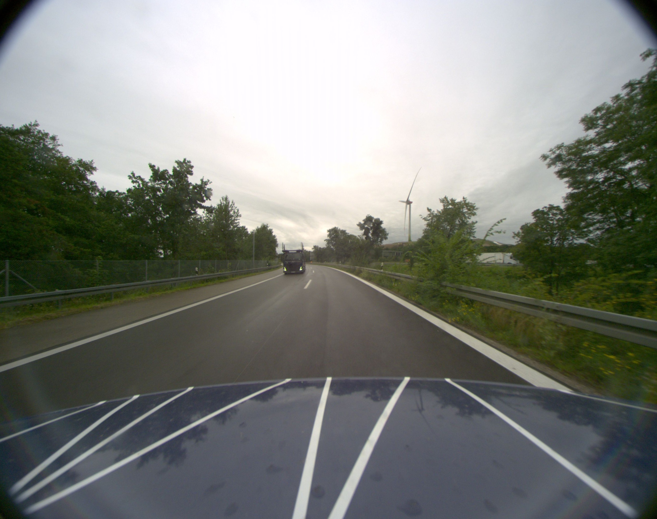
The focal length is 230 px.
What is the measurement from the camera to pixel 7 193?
9.66 metres

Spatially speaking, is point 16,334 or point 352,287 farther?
point 352,287

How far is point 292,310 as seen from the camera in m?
7.96

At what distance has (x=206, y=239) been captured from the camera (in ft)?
92.5

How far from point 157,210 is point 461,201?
30.8 metres

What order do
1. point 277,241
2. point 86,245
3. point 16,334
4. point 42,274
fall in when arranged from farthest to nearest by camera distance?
1. point 277,241
2. point 86,245
3. point 42,274
4. point 16,334

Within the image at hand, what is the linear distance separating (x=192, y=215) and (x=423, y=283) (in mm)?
21161

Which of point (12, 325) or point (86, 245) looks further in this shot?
point (86, 245)

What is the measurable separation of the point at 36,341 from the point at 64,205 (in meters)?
17.6

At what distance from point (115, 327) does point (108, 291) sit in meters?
4.79

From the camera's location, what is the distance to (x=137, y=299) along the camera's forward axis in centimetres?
1096

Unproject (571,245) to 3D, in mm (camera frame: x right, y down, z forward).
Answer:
(31648, -2213, 30142)

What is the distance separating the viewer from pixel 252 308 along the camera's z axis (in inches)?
330

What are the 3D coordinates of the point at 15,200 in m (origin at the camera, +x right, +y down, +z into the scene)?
(-13.43, -2.64, 9.87)

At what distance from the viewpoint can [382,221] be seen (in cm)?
4415

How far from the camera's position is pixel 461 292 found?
19.8 feet

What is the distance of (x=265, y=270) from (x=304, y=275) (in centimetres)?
1674

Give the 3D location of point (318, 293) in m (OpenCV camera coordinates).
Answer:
(-0.56, 1.56, 11.53)

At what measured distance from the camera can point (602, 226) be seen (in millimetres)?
14637

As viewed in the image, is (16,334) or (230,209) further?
(230,209)

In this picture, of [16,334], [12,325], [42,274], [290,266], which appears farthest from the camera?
[290,266]

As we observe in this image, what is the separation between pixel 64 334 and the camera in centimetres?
607

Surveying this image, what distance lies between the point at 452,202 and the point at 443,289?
24.2 metres
